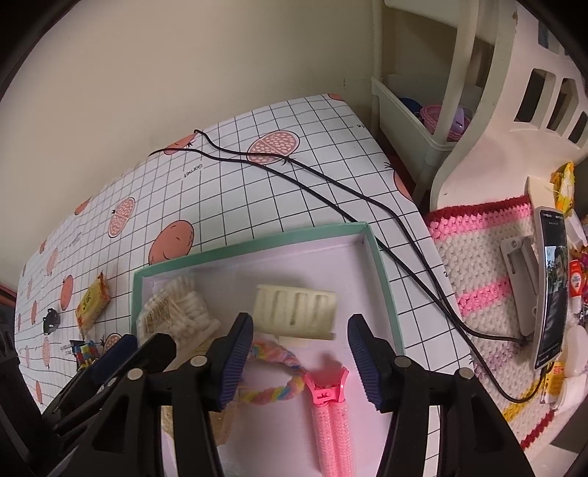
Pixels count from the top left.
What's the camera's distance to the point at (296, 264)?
199 mm
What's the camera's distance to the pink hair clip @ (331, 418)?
130 mm
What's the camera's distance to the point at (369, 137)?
251 mm
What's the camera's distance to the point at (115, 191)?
309 mm
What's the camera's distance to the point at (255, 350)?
158 mm
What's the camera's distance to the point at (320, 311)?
140 mm
